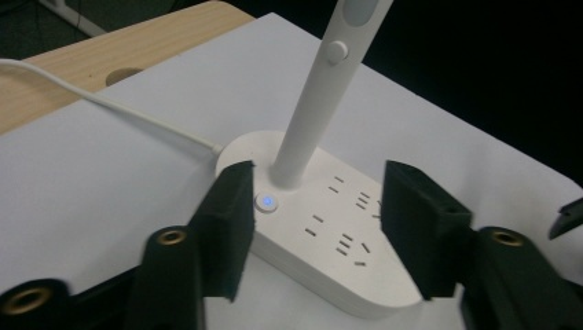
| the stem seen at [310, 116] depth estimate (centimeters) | 16.9 |
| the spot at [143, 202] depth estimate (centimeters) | 21.5 |
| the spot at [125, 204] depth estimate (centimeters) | 21.1 |
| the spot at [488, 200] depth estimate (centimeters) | 32.4 |
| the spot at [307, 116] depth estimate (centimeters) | 17.0 |
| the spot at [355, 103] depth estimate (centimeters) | 36.7 |
